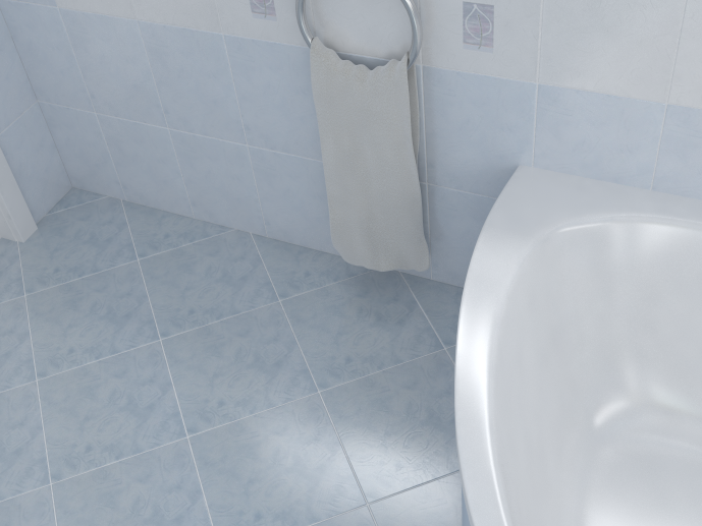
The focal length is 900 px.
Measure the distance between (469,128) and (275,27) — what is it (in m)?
0.50

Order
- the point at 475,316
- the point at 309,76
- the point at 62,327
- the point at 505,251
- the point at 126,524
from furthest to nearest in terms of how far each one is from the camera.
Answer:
1. the point at 62,327
2. the point at 309,76
3. the point at 126,524
4. the point at 505,251
5. the point at 475,316

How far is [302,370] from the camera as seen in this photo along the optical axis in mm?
2247

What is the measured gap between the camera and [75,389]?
2270 millimetres

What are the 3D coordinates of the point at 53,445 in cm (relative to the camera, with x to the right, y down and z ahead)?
(-72, 44, 215)

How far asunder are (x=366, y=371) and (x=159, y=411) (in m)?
0.52

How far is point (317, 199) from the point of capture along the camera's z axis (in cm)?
240

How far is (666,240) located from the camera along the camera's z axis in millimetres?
1885

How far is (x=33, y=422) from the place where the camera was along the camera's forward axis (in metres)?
2.21

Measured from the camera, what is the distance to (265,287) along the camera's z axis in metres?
2.47

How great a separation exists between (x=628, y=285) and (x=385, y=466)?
0.66 metres

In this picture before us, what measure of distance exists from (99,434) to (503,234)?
3.54 ft

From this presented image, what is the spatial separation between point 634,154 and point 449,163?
420 mm

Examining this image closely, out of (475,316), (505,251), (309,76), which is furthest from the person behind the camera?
(309,76)

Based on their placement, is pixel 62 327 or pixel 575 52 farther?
pixel 62 327

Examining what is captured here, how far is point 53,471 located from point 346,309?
83 cm

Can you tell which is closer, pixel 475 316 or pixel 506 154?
pixel 475 316

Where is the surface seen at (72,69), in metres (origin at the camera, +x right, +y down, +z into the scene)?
(-0.77, -0.53, 2.47)

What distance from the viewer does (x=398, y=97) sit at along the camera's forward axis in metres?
1.96

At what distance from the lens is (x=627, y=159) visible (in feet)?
6.25

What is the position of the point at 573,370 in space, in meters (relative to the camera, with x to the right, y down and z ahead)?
(0.48, 0.23, 1.98)

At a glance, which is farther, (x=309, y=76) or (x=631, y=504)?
(x=309, y=76)

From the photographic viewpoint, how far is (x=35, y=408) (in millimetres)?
2238
